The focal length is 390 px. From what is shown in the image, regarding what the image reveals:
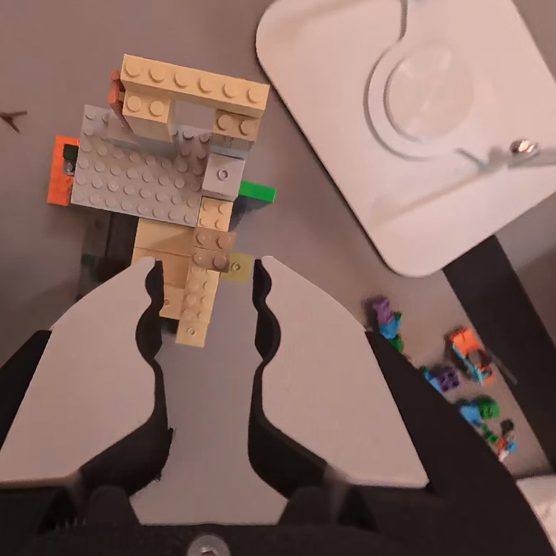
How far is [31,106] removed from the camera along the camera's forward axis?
254mm

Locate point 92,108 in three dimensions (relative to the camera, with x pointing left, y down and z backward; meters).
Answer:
(0.092, -0.083, -0.178)

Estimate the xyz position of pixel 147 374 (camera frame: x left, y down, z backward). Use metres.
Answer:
(0.028, 0.021, -0.077)

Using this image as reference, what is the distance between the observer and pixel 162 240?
0.20 meters

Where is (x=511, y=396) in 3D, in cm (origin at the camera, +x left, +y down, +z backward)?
(-18.4, 9.8, -35.6)

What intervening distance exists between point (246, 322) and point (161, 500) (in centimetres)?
16.8

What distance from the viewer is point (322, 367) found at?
8.6 centimetres

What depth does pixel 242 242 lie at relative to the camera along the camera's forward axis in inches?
11.67

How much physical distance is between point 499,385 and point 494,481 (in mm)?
321

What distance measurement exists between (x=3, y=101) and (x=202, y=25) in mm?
152

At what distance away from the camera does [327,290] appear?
0.31m

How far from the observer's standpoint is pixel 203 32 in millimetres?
274

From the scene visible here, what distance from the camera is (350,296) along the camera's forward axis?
319 millimetres

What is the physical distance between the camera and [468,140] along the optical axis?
315 mm

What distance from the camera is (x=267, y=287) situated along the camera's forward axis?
113mm
